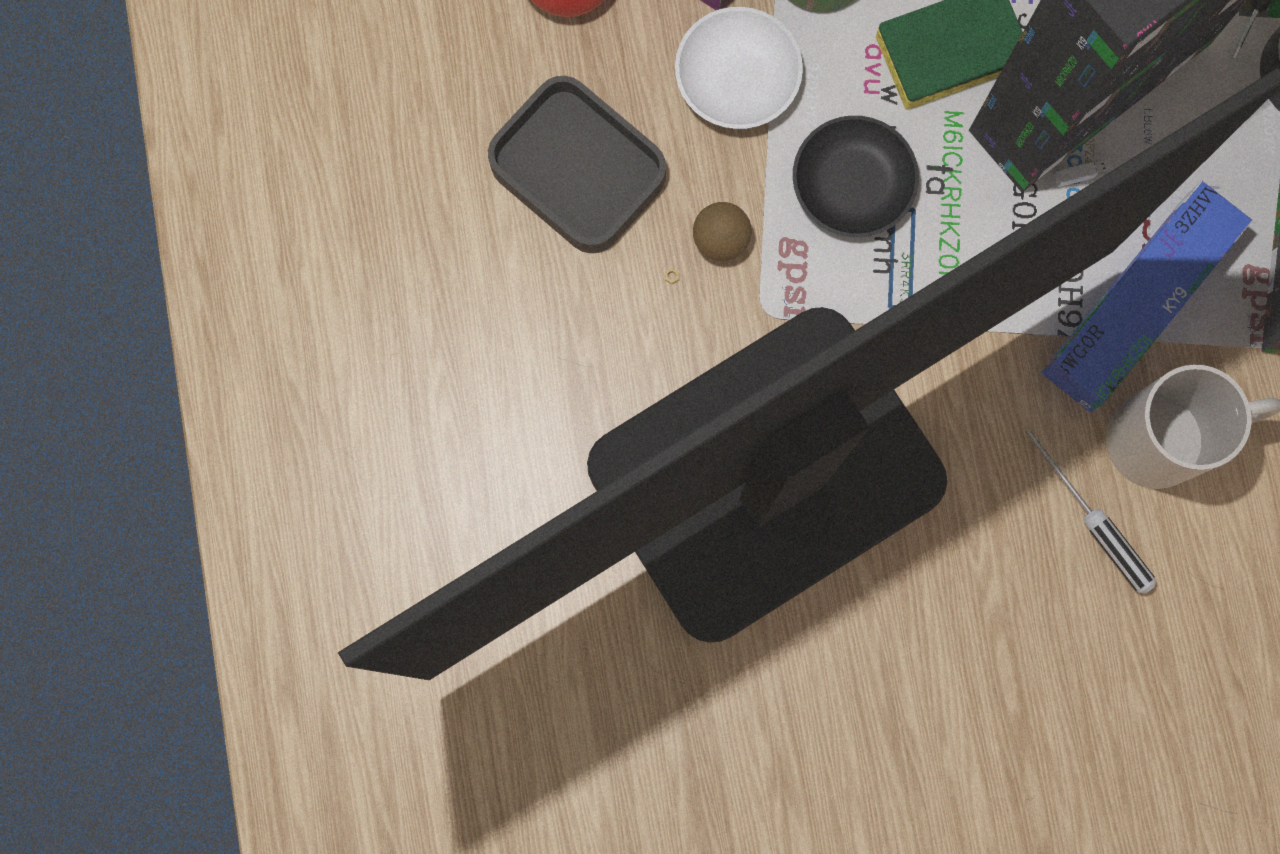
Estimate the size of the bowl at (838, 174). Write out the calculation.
Physical size ≈ 9.2 cm
Edges: (793, 170), (918, 182)
Apparent size = sqrt((918 - 793)^2 + (182 - 170)^2) = 126 px
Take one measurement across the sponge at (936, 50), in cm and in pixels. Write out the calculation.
Physical size ≈ 10.2 cm
Edges: (888, 68), (1017, 21)
Apparent size = sqrt((1017 - 888)^2 + (68 - 21)^2) = 137 px
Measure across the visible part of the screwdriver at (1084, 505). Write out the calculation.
Physical size ≈ 14.0 cm
Edges: (1027, 431), (1149, 589)
Apparent size = sqrt((1149 - 1027)^2 + (589 - 431)^2) = 200 px
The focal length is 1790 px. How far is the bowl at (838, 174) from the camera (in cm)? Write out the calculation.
Distance = focal length * physical size / apparent size = 1790 * 9.2 / 126 = 130.7 cm
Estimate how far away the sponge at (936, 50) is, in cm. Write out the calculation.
Distance = focal length * physical size / apparent size = 1790 * 10.2 / 137 = 133.3 cm
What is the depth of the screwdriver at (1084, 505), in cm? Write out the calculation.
Distance = focal length * physical size / apparent size = 1790 * 14.0 / 200 = 125.3 cm
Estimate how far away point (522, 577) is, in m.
0.943
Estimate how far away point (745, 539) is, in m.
1.272
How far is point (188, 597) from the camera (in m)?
2.018
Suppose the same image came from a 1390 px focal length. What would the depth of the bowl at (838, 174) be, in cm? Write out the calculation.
Distance = focal length * physical size / apparent size = 1390 * 9.2 / 126 = 101.5 cm
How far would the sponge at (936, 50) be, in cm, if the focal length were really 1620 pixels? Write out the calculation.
Distance = focal length * physical size / apparent size = 1620 * 10.2 / 137 = 120.6 cm
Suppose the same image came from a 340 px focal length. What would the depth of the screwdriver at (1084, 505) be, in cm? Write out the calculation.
Distance = focal length * physical size / apparent size = 340 * 14.0 / 200 = 23.8 cm
